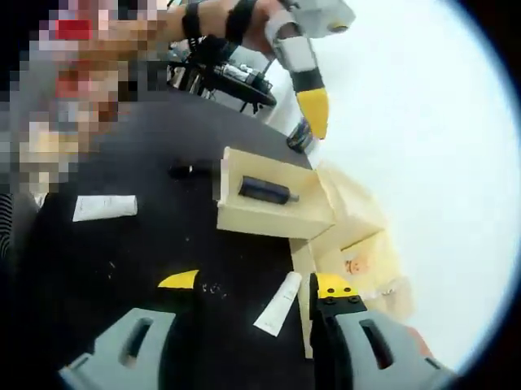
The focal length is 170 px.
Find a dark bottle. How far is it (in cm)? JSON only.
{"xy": [264, 189], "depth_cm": 29.3}
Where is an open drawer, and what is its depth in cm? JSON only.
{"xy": [269, 212], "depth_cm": 22.1}
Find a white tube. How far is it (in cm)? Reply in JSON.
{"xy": [277, 303], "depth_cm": 22.6}
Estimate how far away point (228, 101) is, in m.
2.037
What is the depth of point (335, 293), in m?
0.069
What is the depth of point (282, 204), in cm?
31.2
